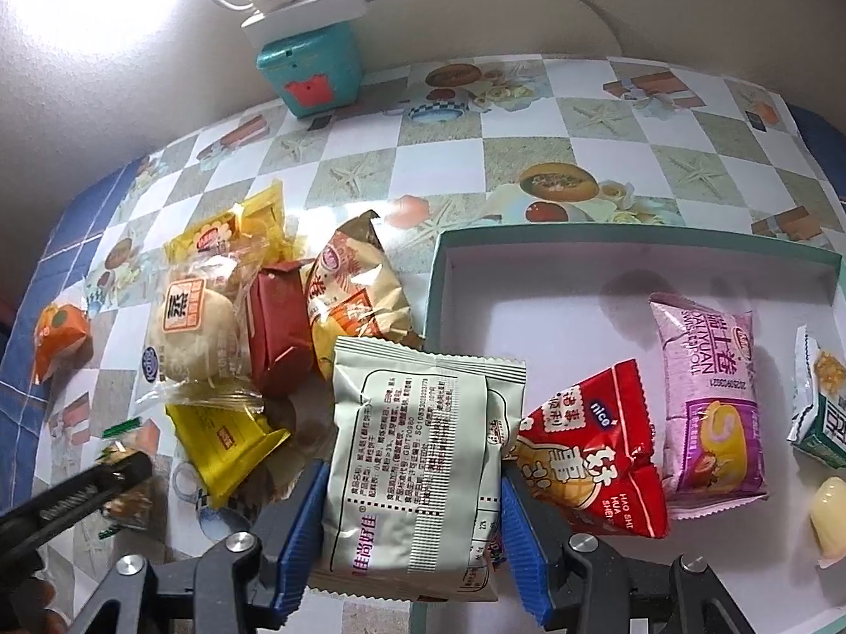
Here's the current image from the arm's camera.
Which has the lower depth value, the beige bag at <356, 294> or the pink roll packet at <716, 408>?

pink roll packet

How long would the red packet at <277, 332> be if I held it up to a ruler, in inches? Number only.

2.8

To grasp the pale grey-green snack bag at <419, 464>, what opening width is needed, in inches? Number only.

1.9

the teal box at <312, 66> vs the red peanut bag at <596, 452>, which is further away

teal box

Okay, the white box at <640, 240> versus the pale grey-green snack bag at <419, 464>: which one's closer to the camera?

pale grey-green snack bag

